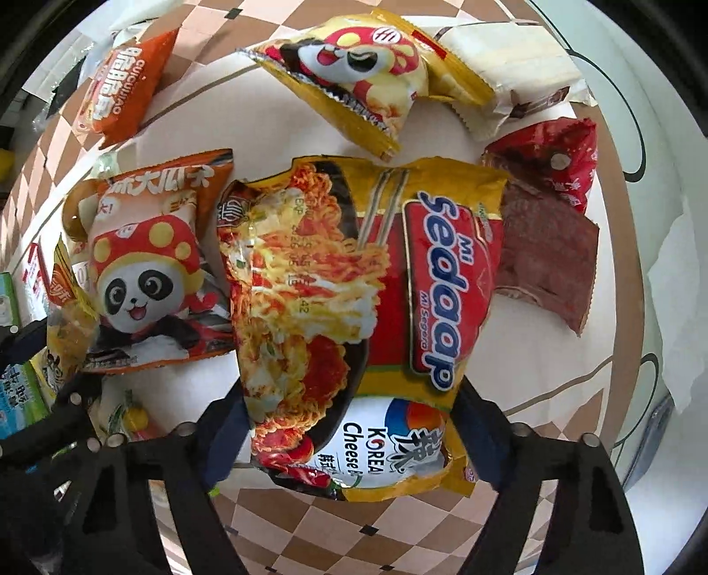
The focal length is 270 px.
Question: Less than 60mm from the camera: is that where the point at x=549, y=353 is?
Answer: no

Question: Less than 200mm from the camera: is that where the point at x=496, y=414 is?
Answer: yes

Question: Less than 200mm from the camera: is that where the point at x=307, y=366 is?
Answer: yes

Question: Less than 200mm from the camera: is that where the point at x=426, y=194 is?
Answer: yes

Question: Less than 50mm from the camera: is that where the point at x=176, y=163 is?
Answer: no

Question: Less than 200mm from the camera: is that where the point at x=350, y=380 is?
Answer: yes

